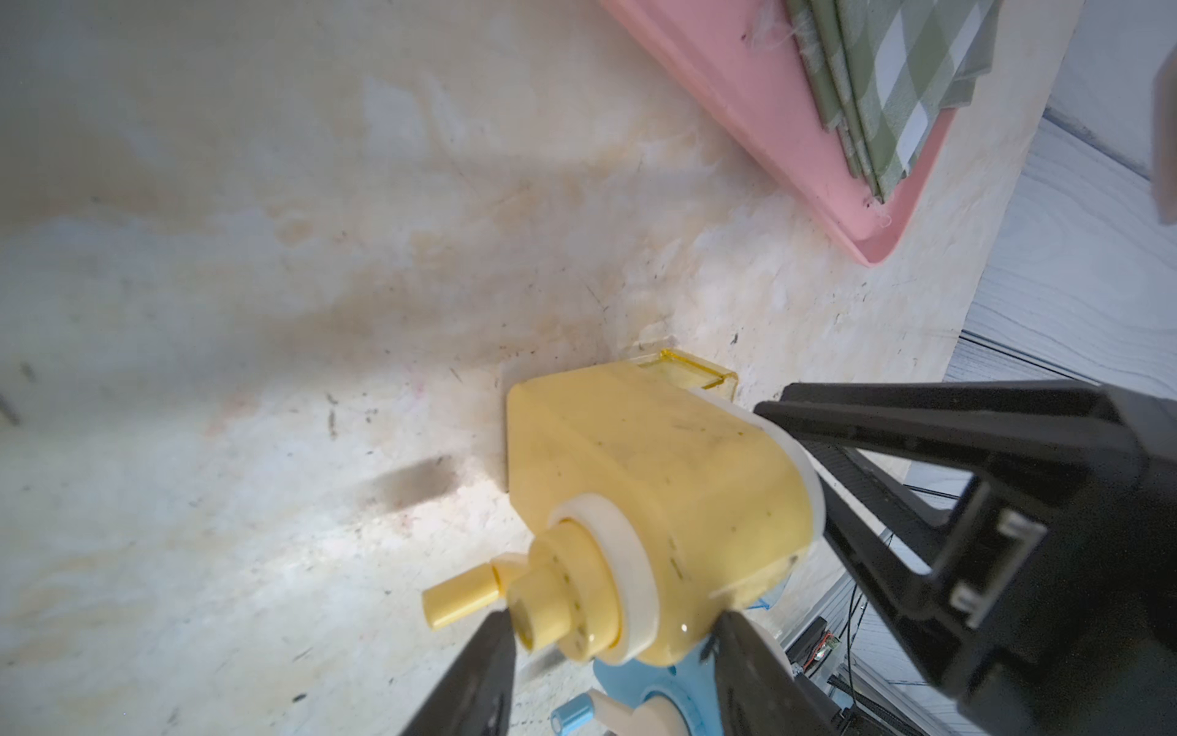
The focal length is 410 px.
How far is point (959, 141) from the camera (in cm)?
29.1
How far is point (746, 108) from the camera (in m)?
0.149
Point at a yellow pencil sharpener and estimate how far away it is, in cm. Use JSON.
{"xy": [656, 503], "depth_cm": 8.8}
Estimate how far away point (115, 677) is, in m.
0.096
